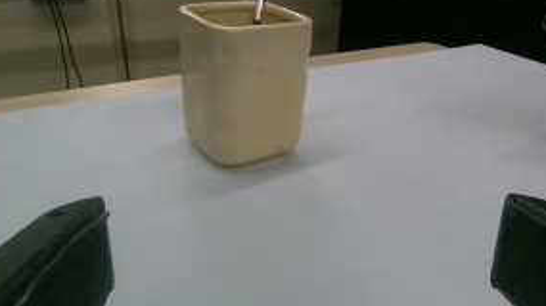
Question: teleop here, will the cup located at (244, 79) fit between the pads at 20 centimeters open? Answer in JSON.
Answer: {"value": true}

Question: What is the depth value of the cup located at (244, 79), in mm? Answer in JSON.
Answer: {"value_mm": 285}

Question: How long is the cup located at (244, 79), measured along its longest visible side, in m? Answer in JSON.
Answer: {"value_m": 0.135}

